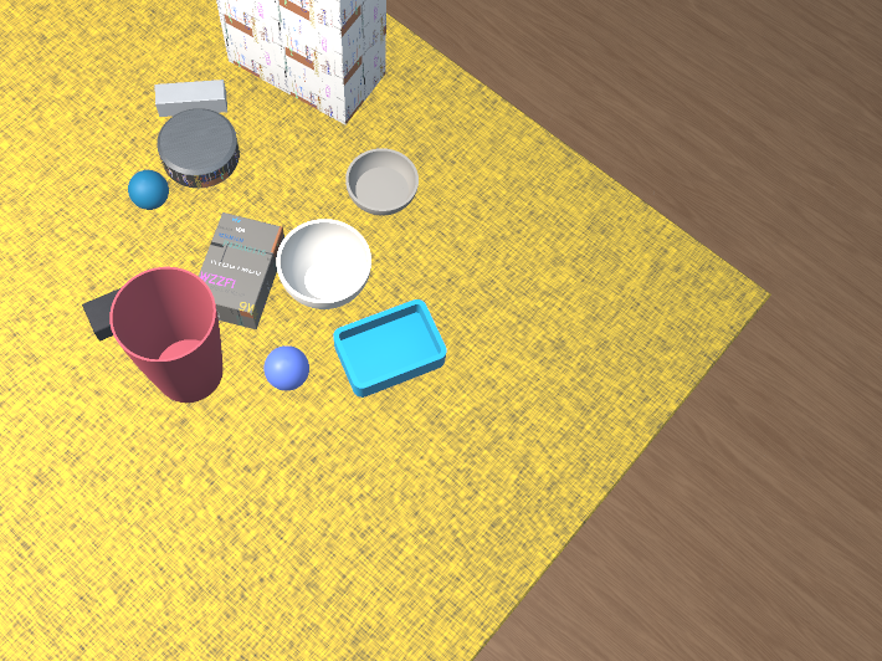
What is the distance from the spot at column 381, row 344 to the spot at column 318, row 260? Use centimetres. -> 11.8
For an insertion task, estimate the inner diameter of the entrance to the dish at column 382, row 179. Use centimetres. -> 7.2
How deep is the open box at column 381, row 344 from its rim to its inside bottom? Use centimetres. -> 2.1
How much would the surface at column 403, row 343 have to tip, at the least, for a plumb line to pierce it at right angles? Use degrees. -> 0
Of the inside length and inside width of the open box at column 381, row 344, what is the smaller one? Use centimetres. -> 5.9
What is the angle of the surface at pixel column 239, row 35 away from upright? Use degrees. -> 0
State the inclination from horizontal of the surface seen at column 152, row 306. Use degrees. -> 85
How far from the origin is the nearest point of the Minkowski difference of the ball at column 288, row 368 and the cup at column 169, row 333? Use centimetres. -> 4.1
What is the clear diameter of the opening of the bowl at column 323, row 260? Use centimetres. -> 8.8
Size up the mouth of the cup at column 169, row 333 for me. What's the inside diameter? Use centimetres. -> 8.8
